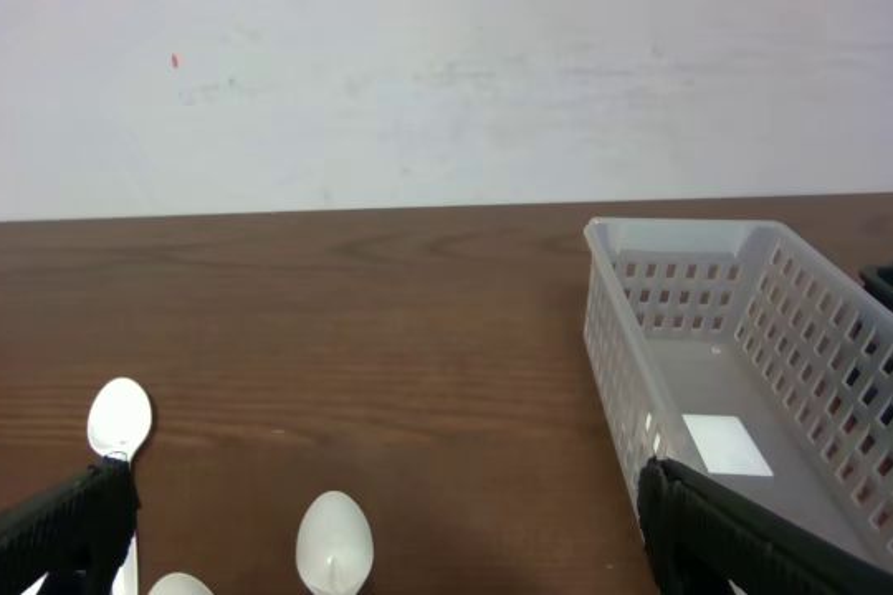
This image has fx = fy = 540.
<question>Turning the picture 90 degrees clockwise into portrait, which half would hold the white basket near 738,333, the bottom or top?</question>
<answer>bottom</answer>
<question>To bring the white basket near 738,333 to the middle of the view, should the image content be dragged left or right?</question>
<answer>left</answer>
